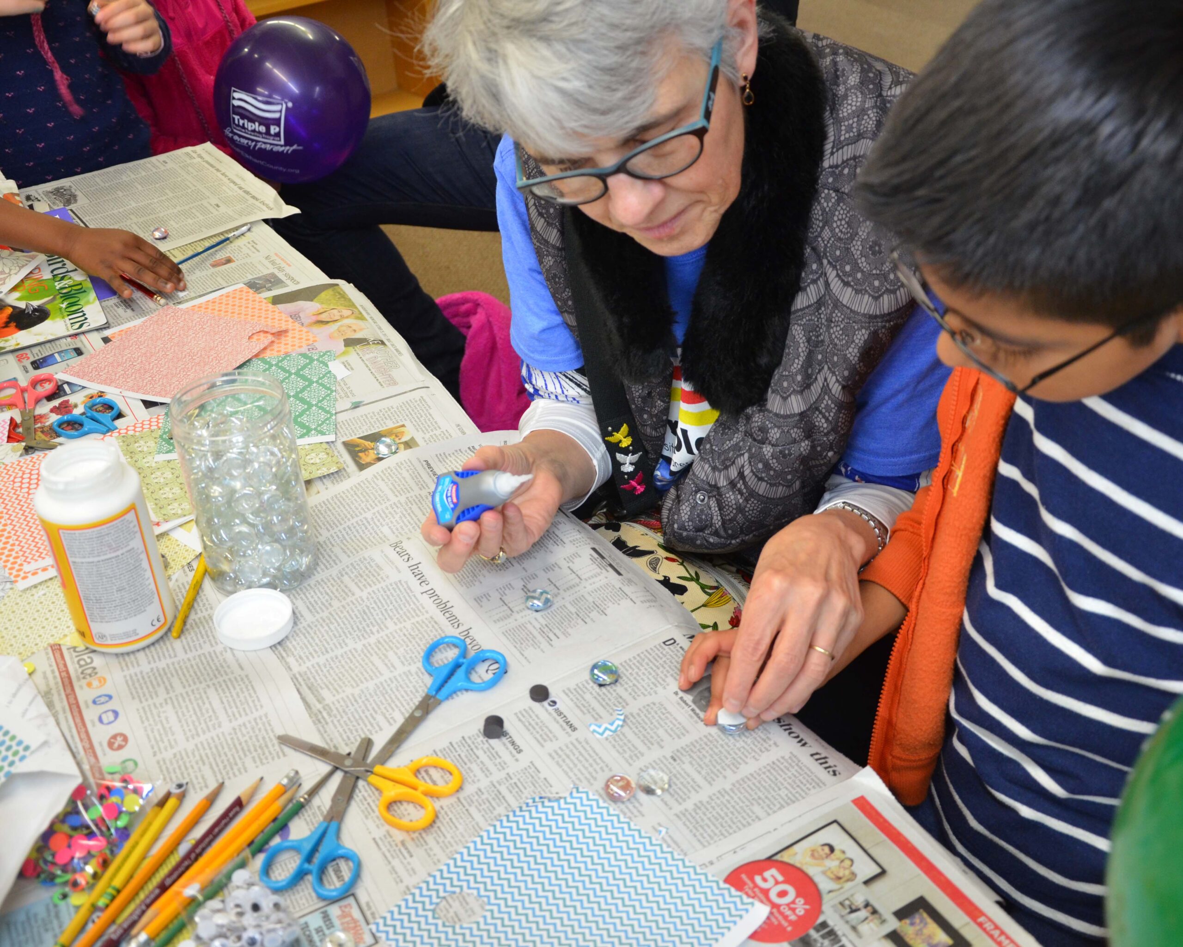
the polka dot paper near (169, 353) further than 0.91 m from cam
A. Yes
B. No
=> A.
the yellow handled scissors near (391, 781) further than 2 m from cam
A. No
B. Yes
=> A.
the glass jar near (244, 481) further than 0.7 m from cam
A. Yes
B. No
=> A.
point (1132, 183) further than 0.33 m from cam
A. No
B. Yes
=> B.
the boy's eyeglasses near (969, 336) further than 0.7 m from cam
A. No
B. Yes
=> B.
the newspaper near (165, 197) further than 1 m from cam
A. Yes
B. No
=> A.
